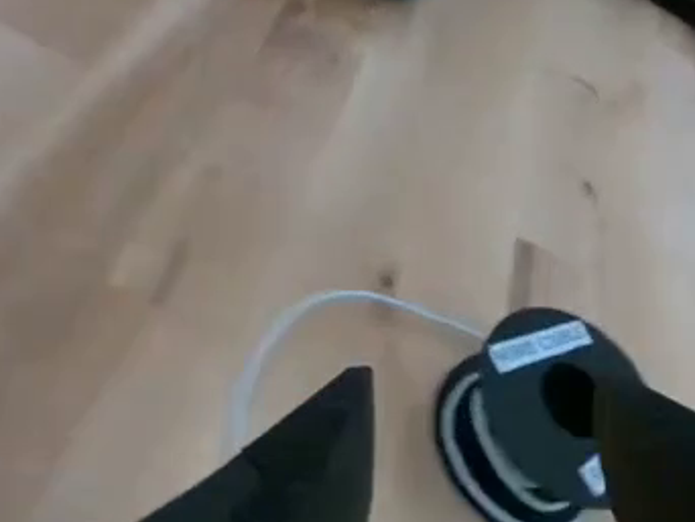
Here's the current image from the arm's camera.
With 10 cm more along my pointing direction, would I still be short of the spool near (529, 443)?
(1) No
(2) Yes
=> 1
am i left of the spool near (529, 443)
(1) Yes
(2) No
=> 1
